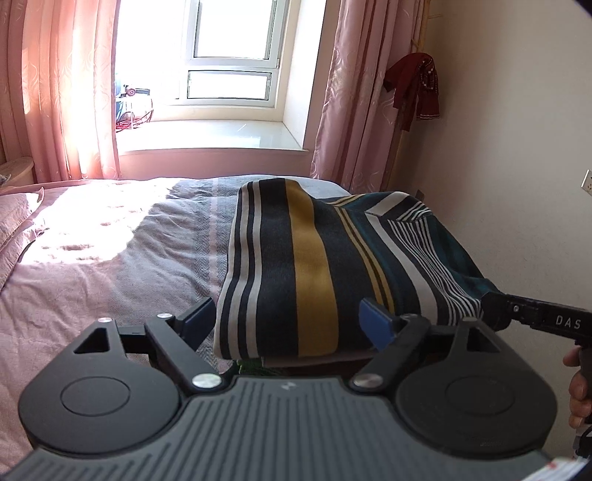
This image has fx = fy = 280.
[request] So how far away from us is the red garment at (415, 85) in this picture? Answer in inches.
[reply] approximately 48.2 inches
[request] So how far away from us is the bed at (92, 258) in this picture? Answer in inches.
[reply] approximately 25.5 inches
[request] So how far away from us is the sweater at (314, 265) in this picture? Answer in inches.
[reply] approximately 9.8 inches
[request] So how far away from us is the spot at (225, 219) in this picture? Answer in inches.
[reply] approximately 33.7 inches
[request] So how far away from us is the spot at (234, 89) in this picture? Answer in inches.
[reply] approximately 68.9 inches
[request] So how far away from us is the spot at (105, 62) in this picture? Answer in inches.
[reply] approximately 36.8 inches
